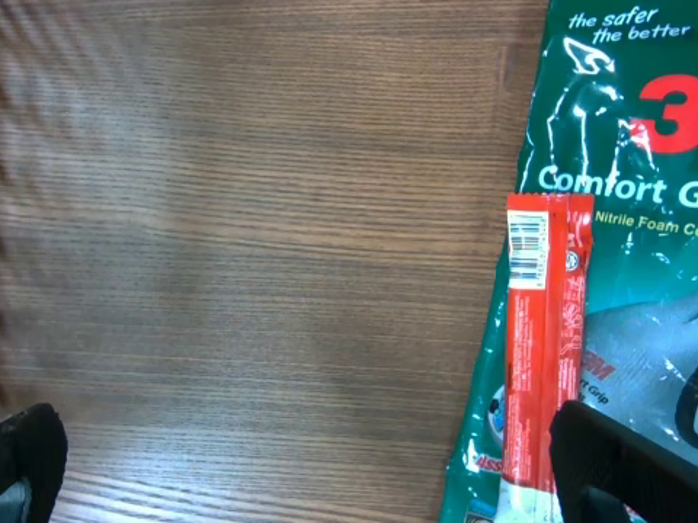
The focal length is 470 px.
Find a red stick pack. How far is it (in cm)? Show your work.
Position in the image: (547, 217)
Edges: (506, 357), (580, 360)
Apparent span = √((580 − 506)² + (360 − 357)²) = 74 px
True span ≈ 2.8 cm
Depth = focal length × true span / apparent span = 470 × 2.8 / 74 = 17.8 cm
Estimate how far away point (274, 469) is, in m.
0.23
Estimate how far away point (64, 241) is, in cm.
23.0
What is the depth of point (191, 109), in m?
0.22
